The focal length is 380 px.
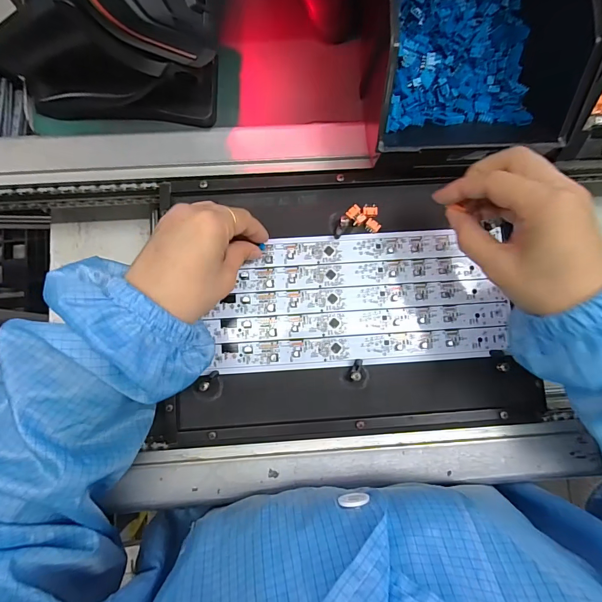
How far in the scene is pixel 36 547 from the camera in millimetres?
230

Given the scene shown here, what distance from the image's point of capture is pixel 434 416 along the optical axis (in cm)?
33.1

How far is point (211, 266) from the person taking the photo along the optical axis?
258 millimetres

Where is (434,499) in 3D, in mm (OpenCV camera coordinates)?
(84, 126, 240)

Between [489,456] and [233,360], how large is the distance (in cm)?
23.8

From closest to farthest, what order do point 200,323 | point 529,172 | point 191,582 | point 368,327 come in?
1. point 191,582
2. point 529,172
3. point 200,323
4. point 368,327

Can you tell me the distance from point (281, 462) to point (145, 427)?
114 mm

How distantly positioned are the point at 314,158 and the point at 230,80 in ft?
0.365

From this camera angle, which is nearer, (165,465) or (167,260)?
(167,260)

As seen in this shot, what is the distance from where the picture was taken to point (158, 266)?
0.248 meters

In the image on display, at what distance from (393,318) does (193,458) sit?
0.699 feet

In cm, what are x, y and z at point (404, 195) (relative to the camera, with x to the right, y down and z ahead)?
(9.5, -9.7, 34.7)

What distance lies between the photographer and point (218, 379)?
33.5cm

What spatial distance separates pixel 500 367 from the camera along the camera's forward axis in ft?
1.089

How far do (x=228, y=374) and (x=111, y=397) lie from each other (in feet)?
0.362

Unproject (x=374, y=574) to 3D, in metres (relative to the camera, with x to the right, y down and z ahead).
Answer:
(0.035, 0.131, 0.182)

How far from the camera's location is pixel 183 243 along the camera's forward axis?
24.3 centimetres

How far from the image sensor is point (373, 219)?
1.148ft

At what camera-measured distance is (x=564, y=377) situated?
232mm

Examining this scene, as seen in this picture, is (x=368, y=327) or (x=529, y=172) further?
(x=368, y=327)

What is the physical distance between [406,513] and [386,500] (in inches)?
0.63

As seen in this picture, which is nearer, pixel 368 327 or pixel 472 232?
pixel 472 232

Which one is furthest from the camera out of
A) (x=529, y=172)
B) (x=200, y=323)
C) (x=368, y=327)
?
(x=368, y=327)
